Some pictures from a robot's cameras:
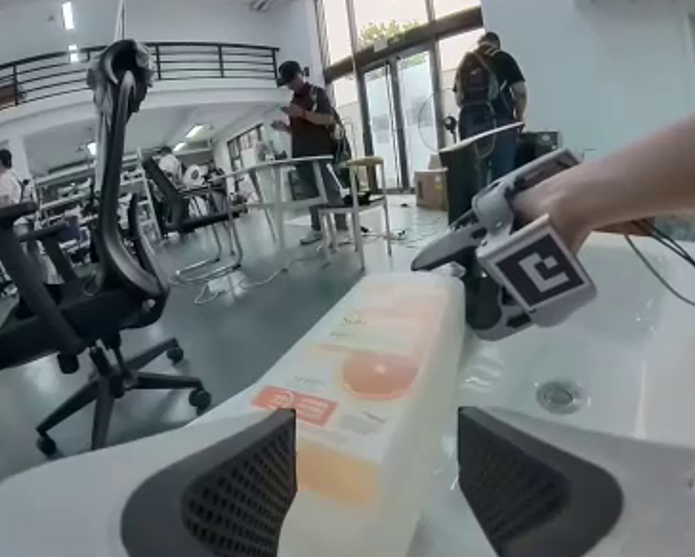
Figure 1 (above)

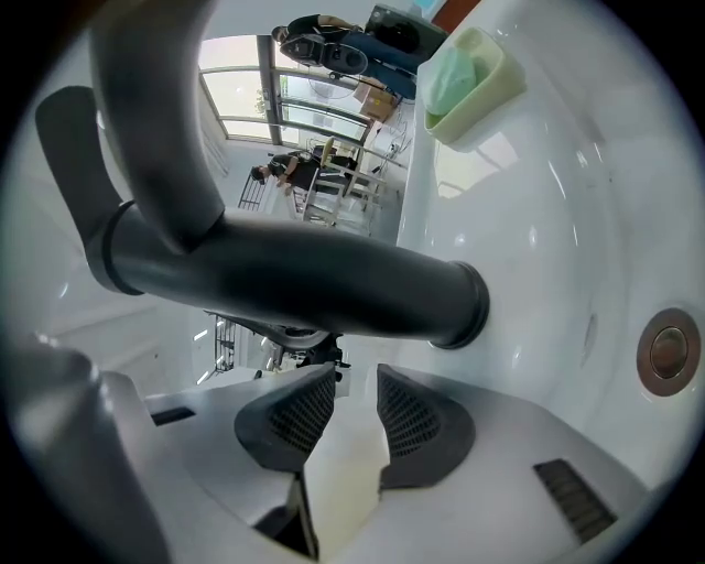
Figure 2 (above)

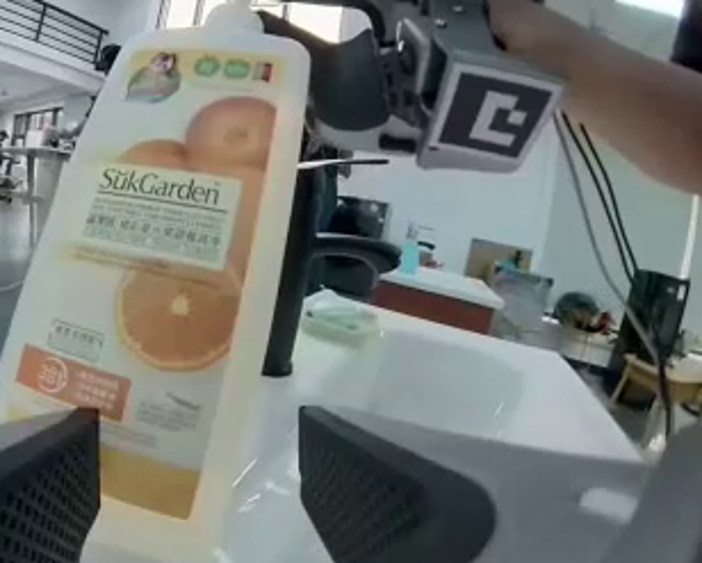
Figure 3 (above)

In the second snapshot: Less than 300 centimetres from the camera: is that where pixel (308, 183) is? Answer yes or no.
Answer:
yes
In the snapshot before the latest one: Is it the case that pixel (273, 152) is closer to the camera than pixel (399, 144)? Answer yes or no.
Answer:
no
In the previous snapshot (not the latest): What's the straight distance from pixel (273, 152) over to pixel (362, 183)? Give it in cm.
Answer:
442.8 centimetres
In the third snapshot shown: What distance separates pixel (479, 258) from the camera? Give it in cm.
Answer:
367.4 centimetres
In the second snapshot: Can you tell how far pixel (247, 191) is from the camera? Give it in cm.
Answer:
487.7 centimetres
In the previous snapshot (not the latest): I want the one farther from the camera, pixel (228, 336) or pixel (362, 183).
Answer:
pixel (228, 336)
